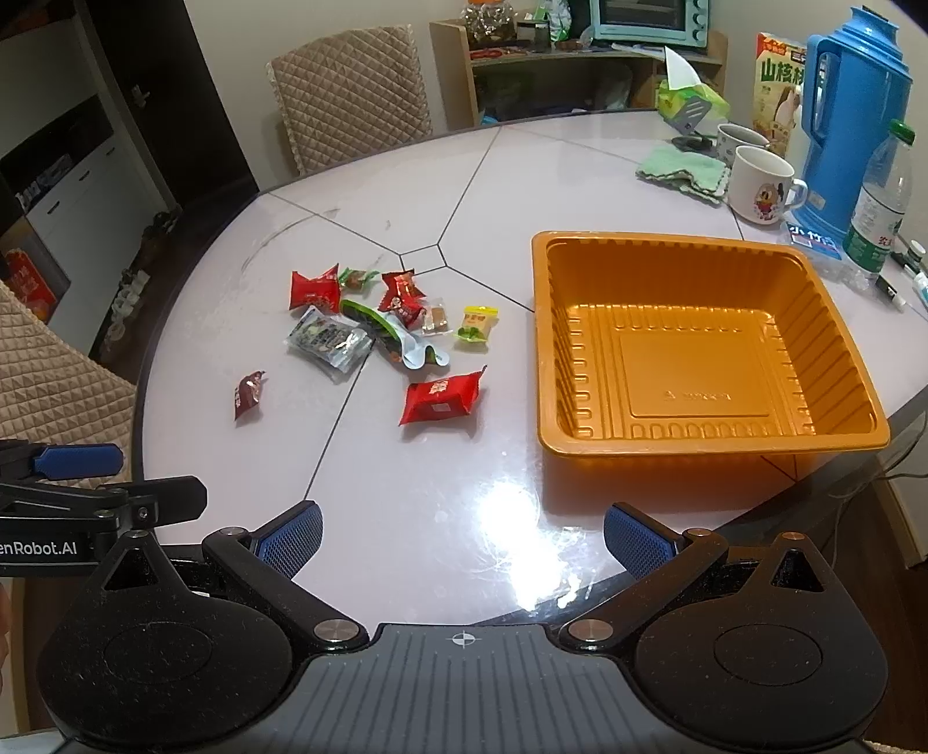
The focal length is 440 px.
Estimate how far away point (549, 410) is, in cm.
25.3
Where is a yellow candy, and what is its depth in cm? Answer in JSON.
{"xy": [476, 328], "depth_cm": 37.1}
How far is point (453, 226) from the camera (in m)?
0.490
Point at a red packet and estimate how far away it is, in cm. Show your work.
Location: (442, 398)
Edge pixels: (404, 408), (479, 390)
Size in pixels = √((479 - 404)² + (408 - 390)²) = 77 px
Physical size ≈ 5.9 cm
Distance from the camera = focal length · physical size / size in pixels = 440 · 5.9 / 77 = 33.7 cm
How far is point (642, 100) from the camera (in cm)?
105.8
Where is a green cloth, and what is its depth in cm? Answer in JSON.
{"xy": [685, 169], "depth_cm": 46.5}
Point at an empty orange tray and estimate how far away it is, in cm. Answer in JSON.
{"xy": [696, 348], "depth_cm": 34.2}
